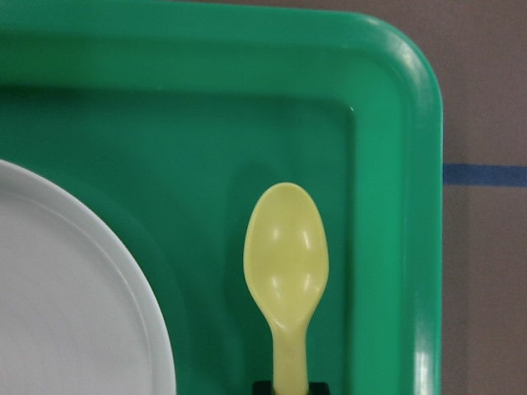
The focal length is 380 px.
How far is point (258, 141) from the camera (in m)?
0.172
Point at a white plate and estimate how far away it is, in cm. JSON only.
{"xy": [83, 329], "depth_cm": 16.0}
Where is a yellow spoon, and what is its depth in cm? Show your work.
Location: (286, 267)
Endpoints: (249, 288), (324, 288)
Size in the image = 324 - 249 = 75 px
Actual size ≈ 3.0 cm
Distance = focal length × actual size / size in the image = 380 × 3.0 / 75 = 15.2 cm
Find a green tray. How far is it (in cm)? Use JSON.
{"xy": [165, 111], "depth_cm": 17.0}
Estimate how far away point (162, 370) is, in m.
0.151
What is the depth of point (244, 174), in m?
0.171
